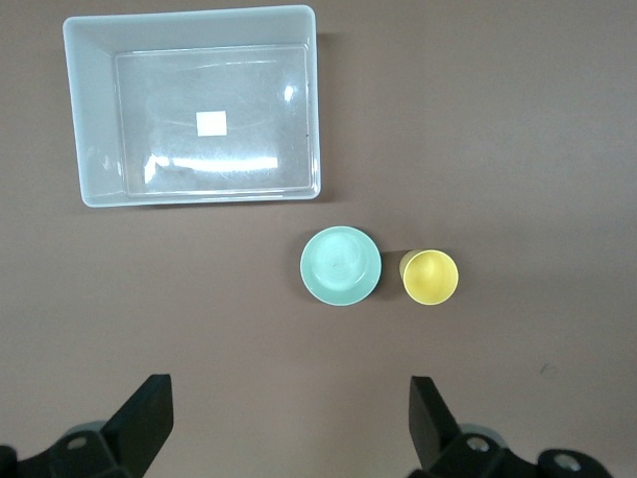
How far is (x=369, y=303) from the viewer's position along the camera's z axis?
2.125ft

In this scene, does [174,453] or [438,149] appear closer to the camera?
[438,149]

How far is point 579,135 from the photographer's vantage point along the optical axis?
614mm

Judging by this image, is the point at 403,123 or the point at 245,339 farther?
the point at 245,339

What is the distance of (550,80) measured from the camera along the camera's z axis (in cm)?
60.5

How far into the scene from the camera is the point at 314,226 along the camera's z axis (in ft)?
2.081

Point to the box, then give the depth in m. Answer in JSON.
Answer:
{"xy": [93, 109], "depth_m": 0.563}

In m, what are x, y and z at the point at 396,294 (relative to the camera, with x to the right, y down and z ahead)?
(0.125, 0.089, 0.646)

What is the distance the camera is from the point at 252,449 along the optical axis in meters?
0.678

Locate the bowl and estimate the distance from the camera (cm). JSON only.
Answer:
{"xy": [339, 266], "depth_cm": 64.1}

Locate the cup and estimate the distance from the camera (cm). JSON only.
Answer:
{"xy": [427, 277], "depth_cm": 62.4}

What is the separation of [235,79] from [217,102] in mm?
43

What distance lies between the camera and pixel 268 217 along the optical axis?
0.633 m

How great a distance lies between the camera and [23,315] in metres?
0.653

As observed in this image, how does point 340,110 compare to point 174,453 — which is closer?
point 340,110

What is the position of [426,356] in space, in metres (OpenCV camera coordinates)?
(0.177, 0.192, 0.657)

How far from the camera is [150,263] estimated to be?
0.642 meters

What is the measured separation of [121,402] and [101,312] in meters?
0.158

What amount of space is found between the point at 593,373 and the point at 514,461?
2.305 feet

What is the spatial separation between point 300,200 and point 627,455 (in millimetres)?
694
